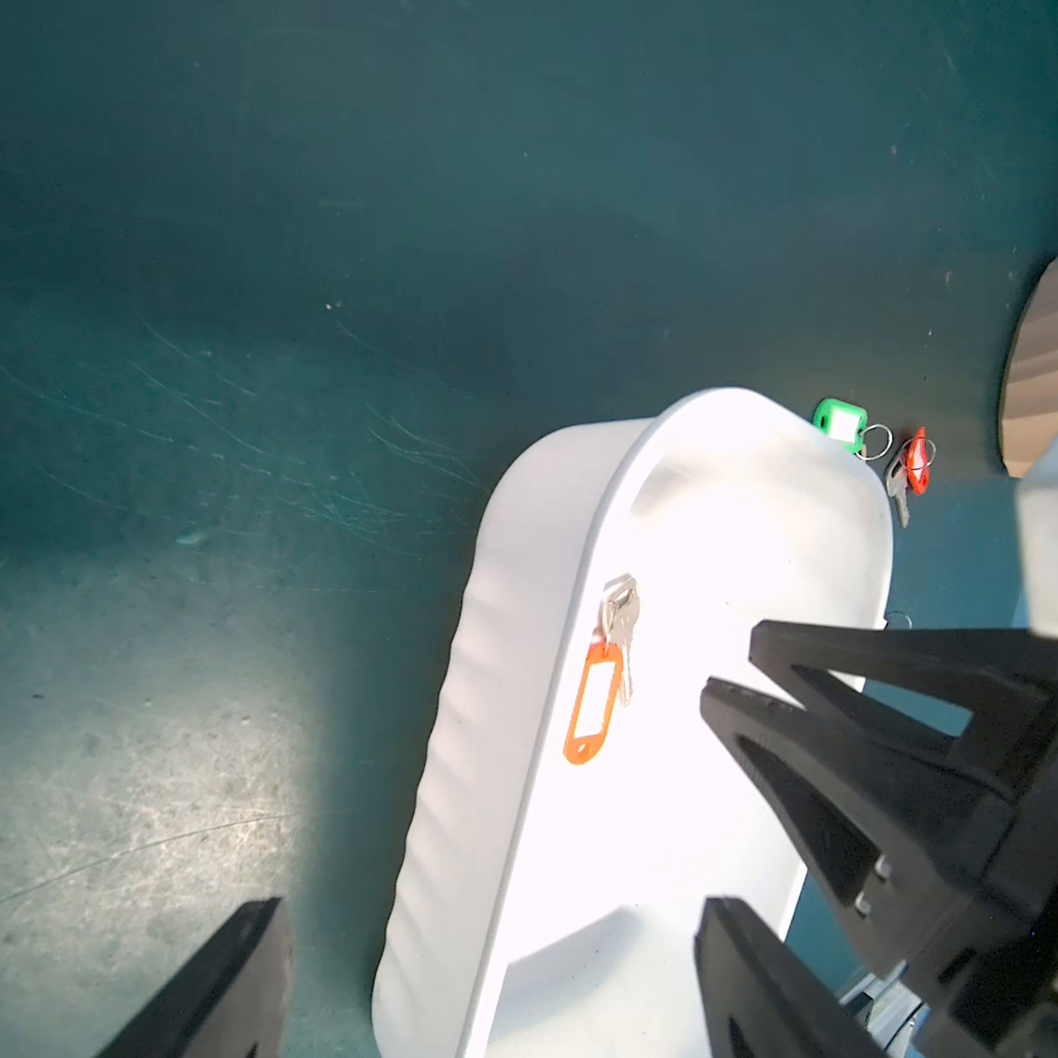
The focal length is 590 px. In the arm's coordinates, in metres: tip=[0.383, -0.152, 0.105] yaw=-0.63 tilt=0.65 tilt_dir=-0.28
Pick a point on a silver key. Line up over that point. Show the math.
Silver key: pixel (620, 611)
Going straight down, the gripper lands at: (307, 671)
Error right in the picture: about 0.119 m
Error up in the picture: about -0.006 m (measured in the arm's xy plane; from this camera angle, the point appears above the landing spot)
Picture right, in the arm's axes = (cos(yaw), sin(yaw)) = (cos(-0.63), sin(-0.63)) = (0.808, -0.589)
Picture up, in the arm's axes = (-sin(yaw), cos(yaw)) = (0.589, 0.808)
Move = error right * picture right + error up * picture up = 0.119 * (0.808, -0.589) + (-0.006) * (0.589, 0.808) = (0.093, -0.075) m
Target = tip + move = (0.383, -0.152) + (0.093, -0.075) = (0.476, -0.227) m
Distance to move = sqrt(0.093^2 + (-0.075)^2) = 0.119 m
Lined up already (within 0.02 m)? 0.119 >= 0.02, so no
